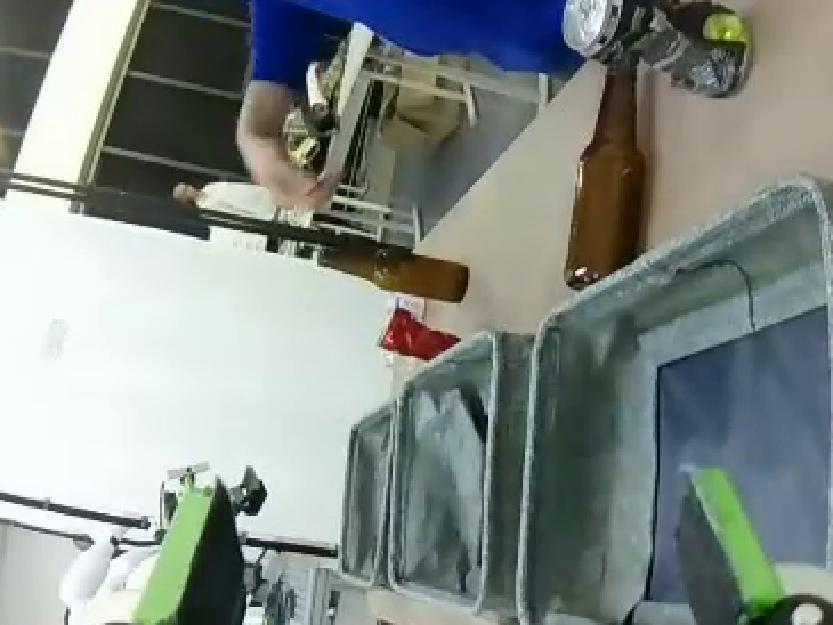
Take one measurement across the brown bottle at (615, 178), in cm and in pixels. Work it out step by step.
True span ≈ 5.3 cm
Opposite edges: (579, 174), (644, 182)
Apparent span = √((644 - 579)² + (182 - 174)²) = 65 px
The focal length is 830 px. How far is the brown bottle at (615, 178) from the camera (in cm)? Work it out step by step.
Distance = focal length × true span / apparent span = 830 × 5.3 / 65 = 67.7 cm
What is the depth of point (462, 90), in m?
4.485
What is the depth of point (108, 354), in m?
2.141
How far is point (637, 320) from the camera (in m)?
0.544
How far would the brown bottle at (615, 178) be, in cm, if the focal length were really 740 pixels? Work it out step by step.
Distance = focal length × true span / apparent span = 740 × 5.3 / 65 = 60.3 cm
